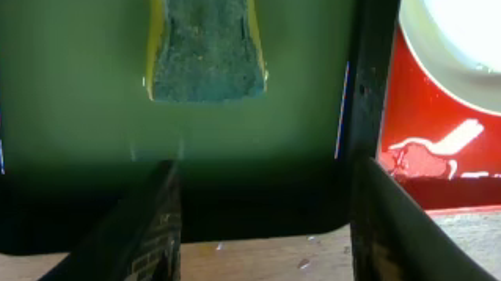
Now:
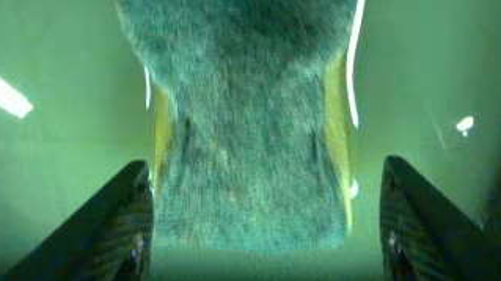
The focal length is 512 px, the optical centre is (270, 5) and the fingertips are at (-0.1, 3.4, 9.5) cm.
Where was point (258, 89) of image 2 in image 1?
out of view
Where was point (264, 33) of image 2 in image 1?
out of view
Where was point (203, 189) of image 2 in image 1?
[182, 58]
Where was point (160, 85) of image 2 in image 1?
out of view
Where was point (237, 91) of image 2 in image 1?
out of view
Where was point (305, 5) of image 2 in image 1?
out of view
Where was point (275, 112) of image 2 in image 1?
[223, 1]
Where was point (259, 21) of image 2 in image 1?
out of view
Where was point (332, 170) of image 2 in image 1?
[253, 46]
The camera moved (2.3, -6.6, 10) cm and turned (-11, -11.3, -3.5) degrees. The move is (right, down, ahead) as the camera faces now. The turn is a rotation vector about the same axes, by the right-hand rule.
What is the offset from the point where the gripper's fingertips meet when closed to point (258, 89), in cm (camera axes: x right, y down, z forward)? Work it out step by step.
Match in image 1: out of view, so can't triangulate
Depth by eye ≈ 10.6 cm
Right of the camera = (x − centre x) × depth ÷ focal length = (258 − 270) × 10.6 ÷ 512 = -0.2 cm
Down from the camera = (y − centre y) × depth ÷ focal length = (89 − 5) × 10.6 ÷ 512 = 1.7 cm
Offset = (right, down, depth) − fingertips = (-0.2, 1.7, 10.6) − (-0.1, 3.4, 9.5) = (-0.1, -1.7, 1.1) cm
Between the fingers? no
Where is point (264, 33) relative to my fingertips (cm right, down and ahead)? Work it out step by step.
Match in image 1: out of view, so can't triangulate
Depth by eye ≈ 10.1 cm
Right of the camera = (x − centre x) × depth ÷ focal length = (264 − 270) × 10.1 ÷ 512 = -0.1 cm
Down from the camera = (y − centre y) × depth ÷ focal length = (33 − 5) × 10.1 ÷ 512 = 0.6 cm
Offset = (right, down, depth) − fingertips = (-0.1, 0.6, 10.1) − (-0.1, 3.4, 9.5) = (0.0, -2.8, 0.6) cm
Between the fingers? no
